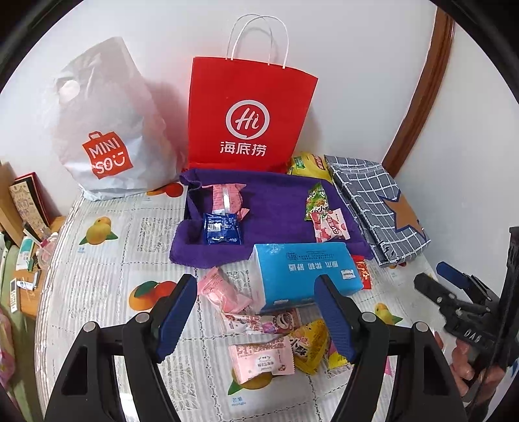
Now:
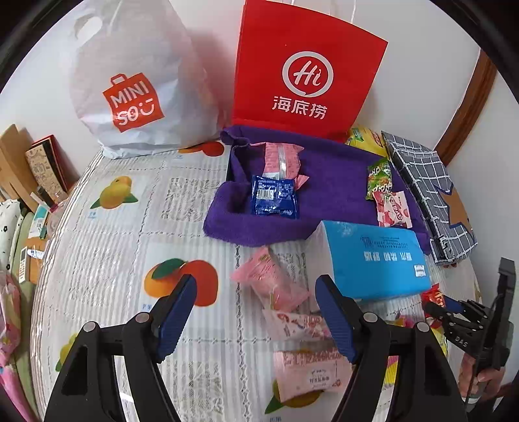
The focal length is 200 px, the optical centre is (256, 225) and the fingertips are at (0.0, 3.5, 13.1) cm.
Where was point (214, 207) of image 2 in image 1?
[176, 241]
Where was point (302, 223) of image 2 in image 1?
[246, 247]
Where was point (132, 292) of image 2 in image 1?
[120, 308]
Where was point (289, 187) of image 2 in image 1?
[232, 220]
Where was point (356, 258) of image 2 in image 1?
[282, 270]
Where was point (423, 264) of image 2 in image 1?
[352, 269]
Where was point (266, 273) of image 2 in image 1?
[215, 286]
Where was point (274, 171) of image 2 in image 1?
[220, 208]
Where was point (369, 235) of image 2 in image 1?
[294, 251]
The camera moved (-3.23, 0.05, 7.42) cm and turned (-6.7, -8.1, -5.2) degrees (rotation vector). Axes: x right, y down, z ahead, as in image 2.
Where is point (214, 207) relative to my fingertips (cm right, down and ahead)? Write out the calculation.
Same point in image 1: (176, 241)
Lens distortion: small
Corrected for the turn = (176, 241) rotated by (6.7, 8.1, 5.2) degrees = (207, 212)
Shift in x = 207 - 214 = -7 px, too small to triangulate
Depth: about 21.7 cm
Right of the camera = (x - centre x) * depth / focal length = (214 - 256) * 21.7 / 200 = -4.6 cm
Down from the camera = (y - centre y) * depth / focal length = (207 - 225) * 21.7 / 200 = -2.0 cm
Offset = (right, down, depth) - fingertips = (-4.6, -2.0, 21.7) - (0.0, 3.5, 13.1) = (-4.6, -5.5, 8.6) cm
Between the fingers? no
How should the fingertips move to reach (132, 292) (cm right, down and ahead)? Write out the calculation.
Same point in image 1: (120, 308)
Lens distortion: too large to triangulate
Depth: about 17.9 cm
Right of the camera: about -13.5 cm
Down from the camera: about 7.3 cm
Offset = (right, down, depth) - fingertips = (-13.5, 7.3, 17.9) - (0.0, 3.5, 13.1) = (-13.5, 3.8, 4.8) cm
Between the fingers? no
